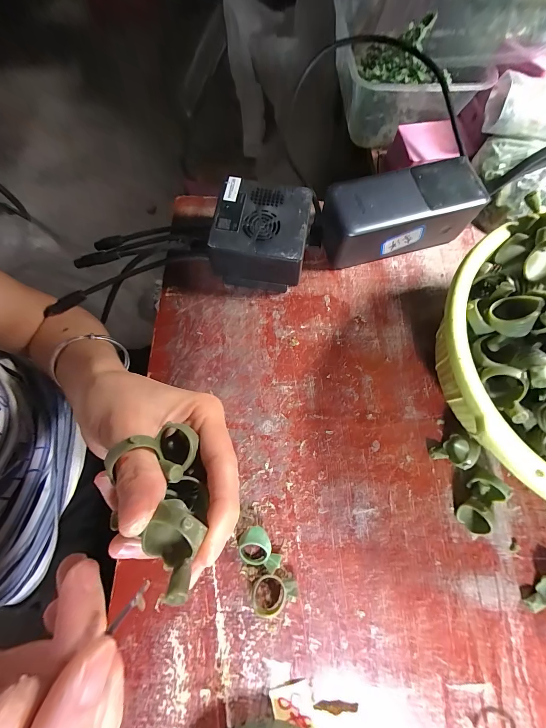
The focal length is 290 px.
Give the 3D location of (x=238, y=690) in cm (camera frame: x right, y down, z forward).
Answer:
(-2.2, 21.2, 18.9)

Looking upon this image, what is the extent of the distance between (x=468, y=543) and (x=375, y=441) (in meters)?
0.095

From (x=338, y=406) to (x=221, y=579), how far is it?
15.2cm

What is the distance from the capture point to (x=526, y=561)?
211 mm

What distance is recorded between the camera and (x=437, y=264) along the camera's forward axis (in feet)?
0.919

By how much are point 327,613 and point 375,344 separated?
0.671 ft

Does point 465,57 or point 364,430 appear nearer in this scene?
point 364,430

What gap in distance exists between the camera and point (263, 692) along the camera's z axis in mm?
189

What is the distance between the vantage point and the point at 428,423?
0.782 feet

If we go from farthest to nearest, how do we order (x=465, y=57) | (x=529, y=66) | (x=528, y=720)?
(x=465, y=57) > (x=529, y=66) > (x=528, y=720)

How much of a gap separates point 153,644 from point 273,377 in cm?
20.2

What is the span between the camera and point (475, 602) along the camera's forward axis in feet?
0.670

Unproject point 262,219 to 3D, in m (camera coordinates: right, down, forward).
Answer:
(-0.009, -0.116, 0.234)

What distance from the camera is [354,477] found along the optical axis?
0.226 metres

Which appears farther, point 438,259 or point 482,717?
point 438,259

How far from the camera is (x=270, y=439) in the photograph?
0.233 m

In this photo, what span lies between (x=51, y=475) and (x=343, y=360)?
0.999 ft

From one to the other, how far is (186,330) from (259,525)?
0.555 ft

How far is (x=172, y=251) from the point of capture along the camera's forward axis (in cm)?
27.2

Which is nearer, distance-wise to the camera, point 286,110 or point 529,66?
point 529,66

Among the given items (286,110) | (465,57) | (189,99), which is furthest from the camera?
(189,99)

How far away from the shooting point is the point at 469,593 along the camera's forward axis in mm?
206

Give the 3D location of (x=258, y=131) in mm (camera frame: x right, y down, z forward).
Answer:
(-45, -712, 891)
